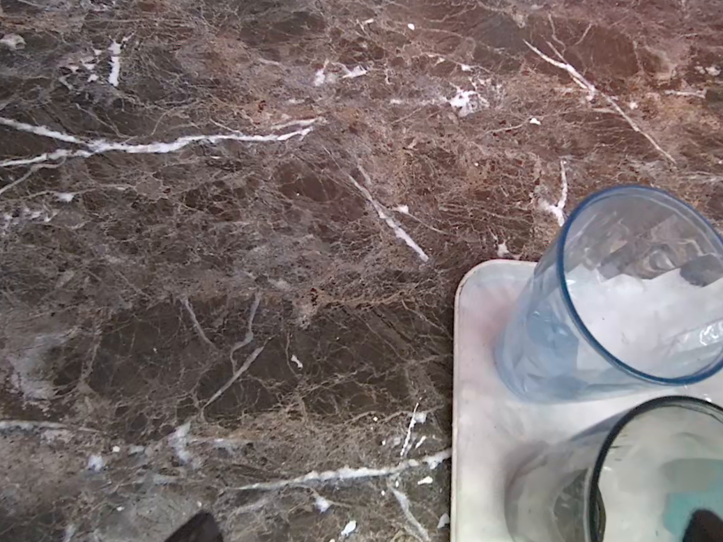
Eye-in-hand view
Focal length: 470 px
What's the depth of pixel (586, 207) in this frame in centimeters? Number only.
=> 18.3
Which has the larger distance to the camera, pixel (417, 313) or pixel (231, 519)?
=> pixel (417, 313)
Check: pixel (700, 53) nearer than 20 cm to camera? Return a boolean.
=> false
What's the range from the camera to pixel (367, 48) in centimeters? Number only.
=> 40.5
How far is pixel (174, 345) from where the picture was taken in centimeters? Number only.
=> 31.5
